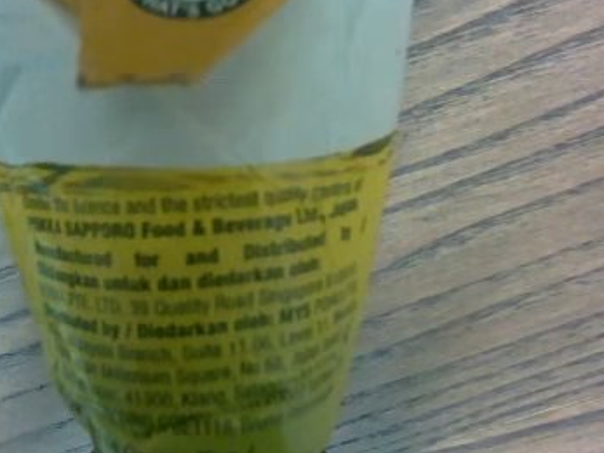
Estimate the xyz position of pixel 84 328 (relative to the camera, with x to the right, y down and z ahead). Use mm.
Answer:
(-26, 12, 64)

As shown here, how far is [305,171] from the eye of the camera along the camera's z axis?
6.8 cm

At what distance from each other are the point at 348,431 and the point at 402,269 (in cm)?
4.1

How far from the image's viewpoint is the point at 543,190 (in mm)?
129

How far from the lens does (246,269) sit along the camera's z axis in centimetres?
6.6

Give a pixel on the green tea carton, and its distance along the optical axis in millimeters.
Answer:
(199, 307), 64 millimeters

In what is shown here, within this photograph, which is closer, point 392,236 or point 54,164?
point 54,164

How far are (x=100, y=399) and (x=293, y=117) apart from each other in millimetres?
41

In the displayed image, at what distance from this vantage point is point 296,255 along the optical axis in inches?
2.72

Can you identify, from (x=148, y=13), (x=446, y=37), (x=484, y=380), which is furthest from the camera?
(x=484, y=380)

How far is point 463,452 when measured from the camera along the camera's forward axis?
142 mm

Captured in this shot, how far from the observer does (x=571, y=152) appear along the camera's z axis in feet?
0.42

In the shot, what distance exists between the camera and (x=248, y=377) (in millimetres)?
68

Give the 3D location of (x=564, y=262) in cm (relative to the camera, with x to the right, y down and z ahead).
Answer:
(5.7, 0.8, 13.4)

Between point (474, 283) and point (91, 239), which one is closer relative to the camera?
point (91, 239)

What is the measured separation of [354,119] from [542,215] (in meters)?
0.07

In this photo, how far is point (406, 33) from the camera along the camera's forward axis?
0.11 metres
